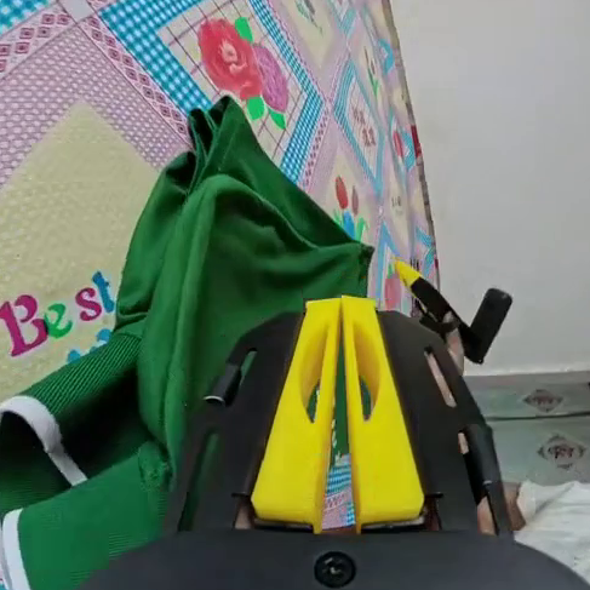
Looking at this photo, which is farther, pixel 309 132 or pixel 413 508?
pixel 309 132

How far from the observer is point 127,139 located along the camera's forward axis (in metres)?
0.185

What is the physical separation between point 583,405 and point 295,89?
3.829 metres

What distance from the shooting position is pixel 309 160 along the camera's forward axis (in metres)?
0.416

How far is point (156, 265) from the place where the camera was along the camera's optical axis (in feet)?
0.632

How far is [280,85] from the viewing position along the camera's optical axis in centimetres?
36.2

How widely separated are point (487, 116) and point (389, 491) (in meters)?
1.343

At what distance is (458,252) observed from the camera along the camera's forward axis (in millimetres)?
1233

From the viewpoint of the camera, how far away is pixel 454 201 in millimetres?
1173

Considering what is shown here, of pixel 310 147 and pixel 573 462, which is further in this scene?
pixel 573 462

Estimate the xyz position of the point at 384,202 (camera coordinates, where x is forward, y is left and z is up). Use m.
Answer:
(0.748, -0.201, 0.213)

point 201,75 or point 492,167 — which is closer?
point 201,75

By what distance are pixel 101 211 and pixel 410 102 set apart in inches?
50.07

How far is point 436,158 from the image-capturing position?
3.765 ft

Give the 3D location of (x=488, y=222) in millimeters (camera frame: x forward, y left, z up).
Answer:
(1138, -722, 284)

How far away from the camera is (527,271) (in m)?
1.126

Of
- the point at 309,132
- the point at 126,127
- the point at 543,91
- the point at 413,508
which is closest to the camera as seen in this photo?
the point at 413,508

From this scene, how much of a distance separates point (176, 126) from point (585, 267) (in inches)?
56.31

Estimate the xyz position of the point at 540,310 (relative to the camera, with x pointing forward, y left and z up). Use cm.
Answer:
(114.6, -98.5, -5.6)

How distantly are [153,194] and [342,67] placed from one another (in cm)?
55.6

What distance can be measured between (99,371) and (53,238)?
68mm

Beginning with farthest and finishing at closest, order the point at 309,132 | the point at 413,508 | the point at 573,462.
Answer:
the point at 573,462
the point at 309,132
the point at 413,508

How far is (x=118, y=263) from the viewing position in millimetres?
179
